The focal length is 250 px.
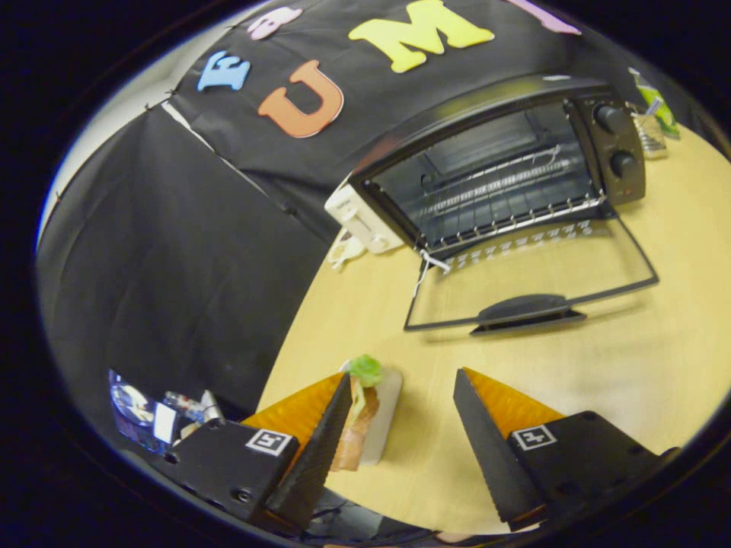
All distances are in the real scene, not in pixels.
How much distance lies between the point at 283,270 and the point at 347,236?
16.73 inches

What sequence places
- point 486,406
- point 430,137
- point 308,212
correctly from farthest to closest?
point 308,212
point 430,137
point 486,406

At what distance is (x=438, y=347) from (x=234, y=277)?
0.853m

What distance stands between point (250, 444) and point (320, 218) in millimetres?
998

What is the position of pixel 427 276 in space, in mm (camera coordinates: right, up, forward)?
(92, -4, 364)

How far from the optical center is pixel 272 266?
3.171ft

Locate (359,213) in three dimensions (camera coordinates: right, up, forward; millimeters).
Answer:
(-12, 120, 421)

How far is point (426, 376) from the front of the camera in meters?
0.253

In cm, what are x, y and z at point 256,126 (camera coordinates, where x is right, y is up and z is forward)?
(-44.1, 64.0, 72.4)

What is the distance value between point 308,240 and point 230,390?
0.798 metres

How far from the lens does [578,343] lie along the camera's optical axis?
15.2 cm

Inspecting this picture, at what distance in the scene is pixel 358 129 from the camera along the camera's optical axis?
66.1 cm

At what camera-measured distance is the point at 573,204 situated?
0.205 metres

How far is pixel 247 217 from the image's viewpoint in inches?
35.94

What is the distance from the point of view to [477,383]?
11.0 cm

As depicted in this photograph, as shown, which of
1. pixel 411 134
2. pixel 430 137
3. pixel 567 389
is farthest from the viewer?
pixel 411 134

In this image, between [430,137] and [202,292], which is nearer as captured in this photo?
[430,137]

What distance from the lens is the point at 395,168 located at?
0.833 ft

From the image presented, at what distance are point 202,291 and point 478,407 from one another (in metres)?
0.974

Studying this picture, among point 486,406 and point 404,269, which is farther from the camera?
point 404,269

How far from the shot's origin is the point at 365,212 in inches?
16.34

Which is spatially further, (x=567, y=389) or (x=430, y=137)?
(x=430, y=137)

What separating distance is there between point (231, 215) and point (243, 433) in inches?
39.61
